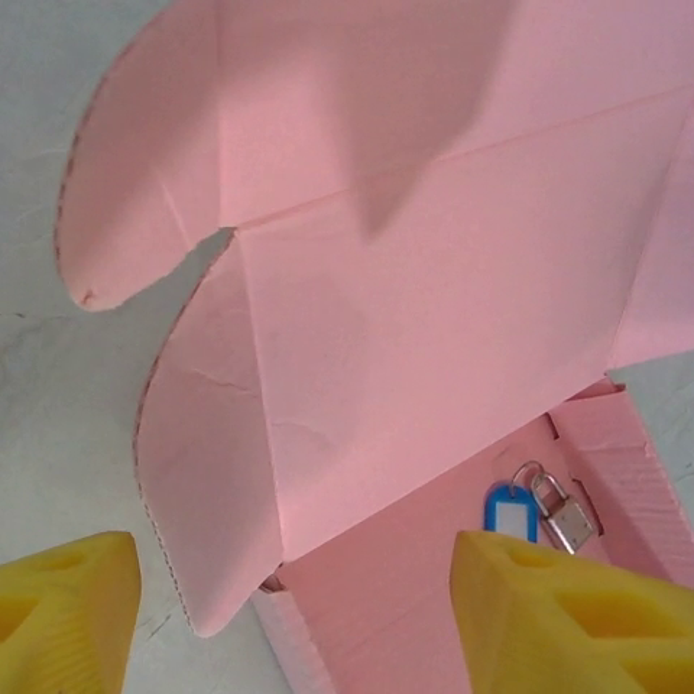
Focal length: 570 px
If an object sitting exactly at the photo's centre swapped places with the little silver padlock at <567, 522>, which way would the little silver padlock at <567, 522> move, left or right?
[a] right
[b] left
[b]
To retreat from the little silver padlock at <567, 522>, should a gripper at the image's centre head left or right in the picture?
[a] left
[b] right
[a]
